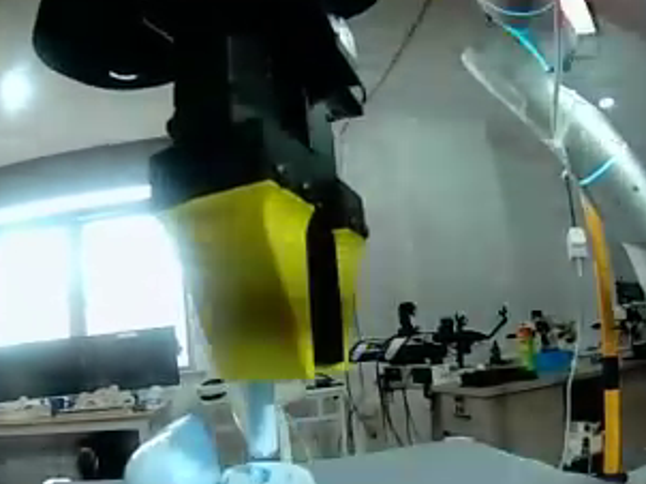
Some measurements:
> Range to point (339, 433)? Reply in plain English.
That's 2.24 m.
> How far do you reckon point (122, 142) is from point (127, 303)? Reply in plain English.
Close to 1.14 m.
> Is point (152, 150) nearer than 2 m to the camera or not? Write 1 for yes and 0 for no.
0
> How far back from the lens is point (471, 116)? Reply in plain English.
Looks like 3.38 m.
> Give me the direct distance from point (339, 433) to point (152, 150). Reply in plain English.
Roughly 2.21 m.
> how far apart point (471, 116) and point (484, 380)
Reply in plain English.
2.45 m
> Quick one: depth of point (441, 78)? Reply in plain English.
Looks like 2.94 m.
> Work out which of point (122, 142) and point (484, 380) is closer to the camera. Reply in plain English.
It's point (484, 380).
